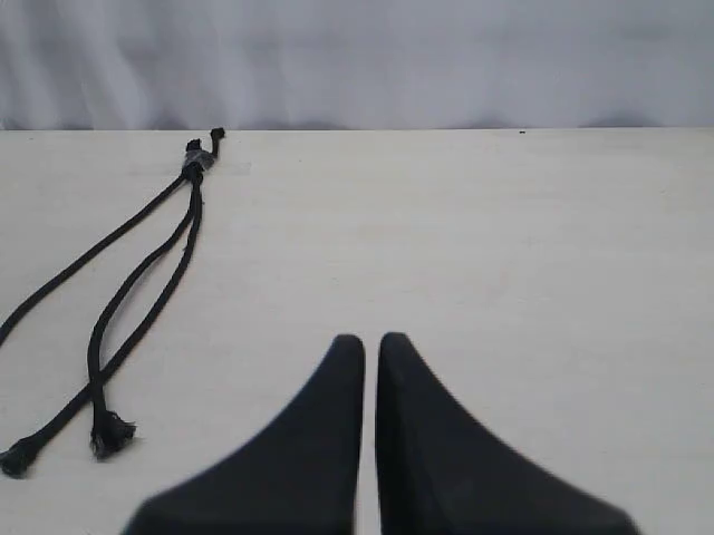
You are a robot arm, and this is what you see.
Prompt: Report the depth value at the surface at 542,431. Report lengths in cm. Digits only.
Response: 32.3

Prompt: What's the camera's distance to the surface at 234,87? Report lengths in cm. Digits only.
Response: 69.3

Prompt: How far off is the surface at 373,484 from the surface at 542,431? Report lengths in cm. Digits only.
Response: 10.4

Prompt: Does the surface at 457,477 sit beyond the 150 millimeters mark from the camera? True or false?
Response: False

